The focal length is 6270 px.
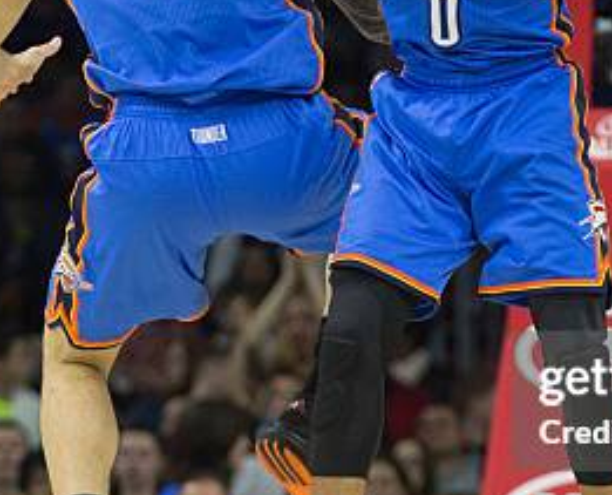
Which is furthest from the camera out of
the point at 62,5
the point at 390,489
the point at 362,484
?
the point at 62,5

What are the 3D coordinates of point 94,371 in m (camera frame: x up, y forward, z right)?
(-0.33, 16.46, -0.55)

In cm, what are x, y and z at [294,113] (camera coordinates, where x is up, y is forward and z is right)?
(34, 1582, -3)

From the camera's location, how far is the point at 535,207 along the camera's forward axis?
15408 mm

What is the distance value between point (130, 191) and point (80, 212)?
0.97 ft

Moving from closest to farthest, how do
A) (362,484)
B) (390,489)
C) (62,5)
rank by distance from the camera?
(362,484)
(390,489)
(62,5)

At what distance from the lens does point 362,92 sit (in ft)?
101

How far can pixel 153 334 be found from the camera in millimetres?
28576

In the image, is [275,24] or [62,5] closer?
[275,24]

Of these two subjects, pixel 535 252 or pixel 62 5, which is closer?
pixel 535 252

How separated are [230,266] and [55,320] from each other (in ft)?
44.4

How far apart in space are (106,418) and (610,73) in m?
4.43

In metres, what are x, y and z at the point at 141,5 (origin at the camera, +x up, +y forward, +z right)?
(0.60, 15.64, -0.41)

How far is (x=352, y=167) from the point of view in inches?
632

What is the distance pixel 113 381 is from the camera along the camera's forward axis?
28423mm

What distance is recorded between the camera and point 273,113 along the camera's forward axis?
15758 mm

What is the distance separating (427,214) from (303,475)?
1.31 m

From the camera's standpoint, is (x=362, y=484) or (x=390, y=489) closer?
(x=362, y=484)

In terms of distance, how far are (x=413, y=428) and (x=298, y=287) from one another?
4.13ft

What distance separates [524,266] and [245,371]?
475 inches

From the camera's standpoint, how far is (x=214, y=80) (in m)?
15.6

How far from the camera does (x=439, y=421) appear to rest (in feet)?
86.7

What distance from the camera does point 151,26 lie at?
15643mm
